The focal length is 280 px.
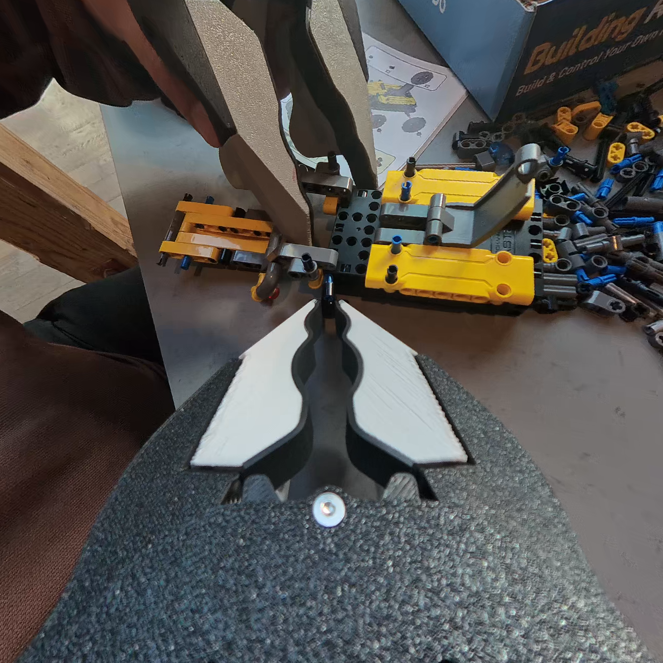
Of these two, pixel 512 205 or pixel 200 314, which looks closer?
pixel 512 205

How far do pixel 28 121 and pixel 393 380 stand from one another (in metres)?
2.588

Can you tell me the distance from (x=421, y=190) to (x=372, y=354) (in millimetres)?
98

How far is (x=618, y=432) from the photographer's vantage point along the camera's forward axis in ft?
0.415

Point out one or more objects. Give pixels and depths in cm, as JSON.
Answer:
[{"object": "yellow-black model vehicle", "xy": [430, 247], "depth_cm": 13.4}, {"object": "small black pin", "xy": [327, 292], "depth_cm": 14.4}, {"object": "blue box", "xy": [538, 54], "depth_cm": 15.3}]

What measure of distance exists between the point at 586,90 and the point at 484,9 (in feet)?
0.291

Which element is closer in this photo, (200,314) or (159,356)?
(200,314)

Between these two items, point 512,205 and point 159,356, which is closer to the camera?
point 512,205

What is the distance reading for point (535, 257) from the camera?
0.133 metres

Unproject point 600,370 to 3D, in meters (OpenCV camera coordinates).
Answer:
(0.131, 0.019, 0.135)

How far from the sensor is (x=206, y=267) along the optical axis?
194 mm

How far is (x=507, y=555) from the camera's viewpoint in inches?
1.81

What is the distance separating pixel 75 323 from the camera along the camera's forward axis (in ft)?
1.056

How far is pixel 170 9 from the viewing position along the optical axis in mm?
95

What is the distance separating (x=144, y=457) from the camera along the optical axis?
0.212 feet

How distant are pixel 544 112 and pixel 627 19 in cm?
4.6

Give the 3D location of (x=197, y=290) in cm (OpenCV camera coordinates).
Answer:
(-9.1, -2.8, 19.0)

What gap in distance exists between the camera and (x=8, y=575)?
0.130 metres
